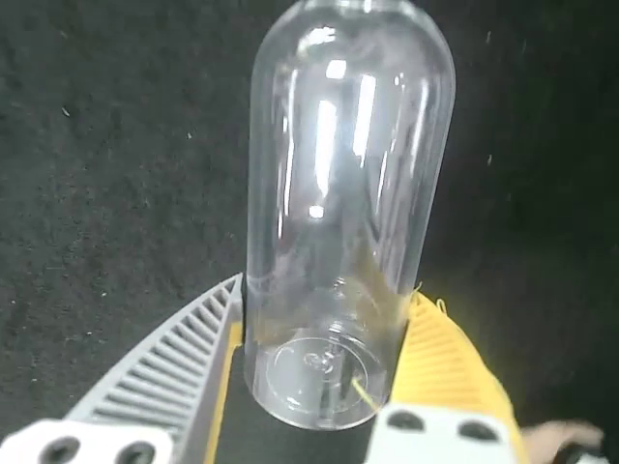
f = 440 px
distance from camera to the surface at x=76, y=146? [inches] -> 6.9 inches
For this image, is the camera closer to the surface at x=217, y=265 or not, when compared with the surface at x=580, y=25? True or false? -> False
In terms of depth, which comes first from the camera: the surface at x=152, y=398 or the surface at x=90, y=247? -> The surface at x=152, y=398
